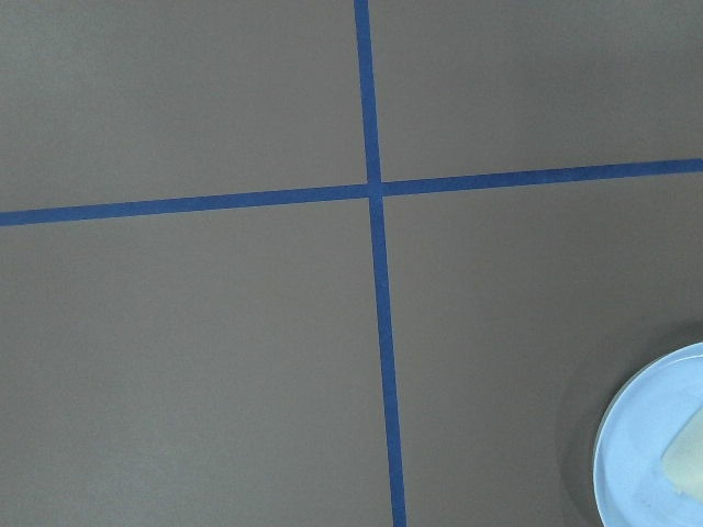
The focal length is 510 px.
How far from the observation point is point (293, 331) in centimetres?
36.8

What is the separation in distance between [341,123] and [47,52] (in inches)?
8.40

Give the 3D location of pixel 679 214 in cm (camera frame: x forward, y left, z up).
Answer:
(36.1, -23.2, 3.7)

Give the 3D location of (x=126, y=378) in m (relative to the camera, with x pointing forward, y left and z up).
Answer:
(0.370, 0.163, -0.081)

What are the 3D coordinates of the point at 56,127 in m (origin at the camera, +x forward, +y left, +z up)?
(0.362, 0.210, 0.099)

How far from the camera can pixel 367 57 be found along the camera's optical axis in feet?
1.173

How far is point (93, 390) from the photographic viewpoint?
0.371m

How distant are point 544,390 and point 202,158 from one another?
295mm

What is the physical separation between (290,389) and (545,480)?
197mm

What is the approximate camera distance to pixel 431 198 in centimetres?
36.2

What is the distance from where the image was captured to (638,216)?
361 mm

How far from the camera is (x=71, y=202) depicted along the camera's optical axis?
364mm

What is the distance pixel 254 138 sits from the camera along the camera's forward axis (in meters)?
0.361

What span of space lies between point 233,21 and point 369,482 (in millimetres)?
343

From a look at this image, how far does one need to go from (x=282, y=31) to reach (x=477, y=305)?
237 millimetres

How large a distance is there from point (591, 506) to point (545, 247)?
19.3 centimetres

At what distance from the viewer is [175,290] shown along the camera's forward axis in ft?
1.204

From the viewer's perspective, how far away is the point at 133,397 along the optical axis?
0.371m
